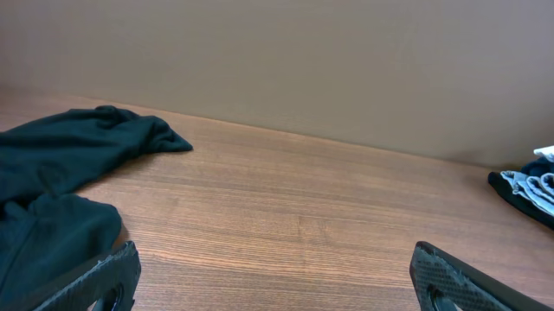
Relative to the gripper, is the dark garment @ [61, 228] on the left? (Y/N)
Y
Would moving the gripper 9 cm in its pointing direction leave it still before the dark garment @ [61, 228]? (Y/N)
Y
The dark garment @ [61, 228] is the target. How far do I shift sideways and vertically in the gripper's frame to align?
left by 21.0 cm and down by 10.8 cm
